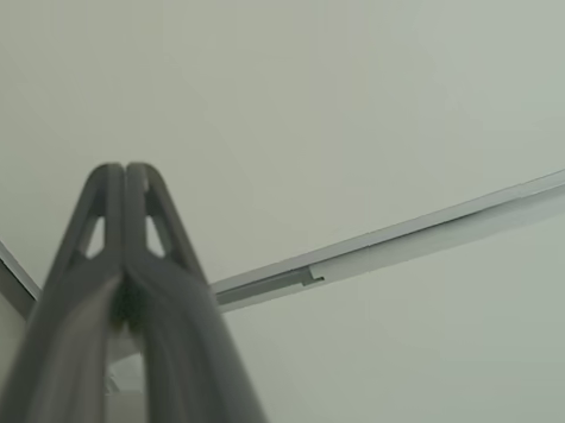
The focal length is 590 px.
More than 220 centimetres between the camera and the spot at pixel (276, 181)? no
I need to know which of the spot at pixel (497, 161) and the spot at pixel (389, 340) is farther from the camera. the spot at pixel (389, 340)
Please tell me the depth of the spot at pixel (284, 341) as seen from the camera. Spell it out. one hundred nine centimetres
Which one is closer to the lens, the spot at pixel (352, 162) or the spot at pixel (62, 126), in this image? the spot at pixel (62, 126)
